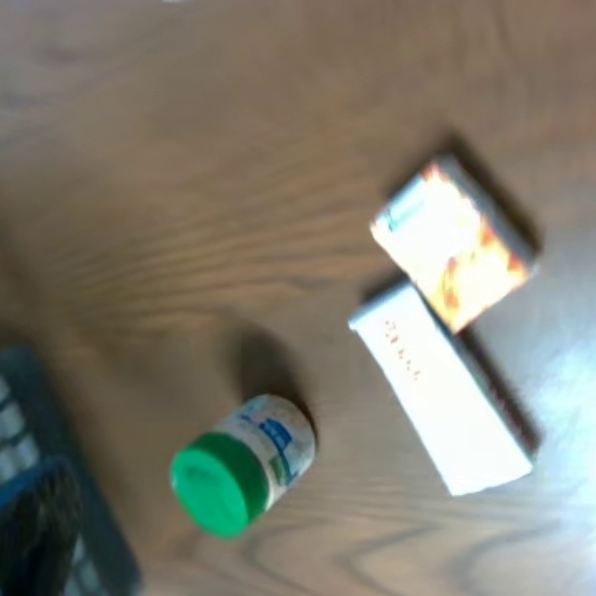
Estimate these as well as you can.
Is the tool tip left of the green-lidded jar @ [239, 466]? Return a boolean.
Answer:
False
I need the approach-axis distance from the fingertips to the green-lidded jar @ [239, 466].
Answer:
0.191 m in the pointing direction.
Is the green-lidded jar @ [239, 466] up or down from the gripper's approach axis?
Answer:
The gripper should go down.
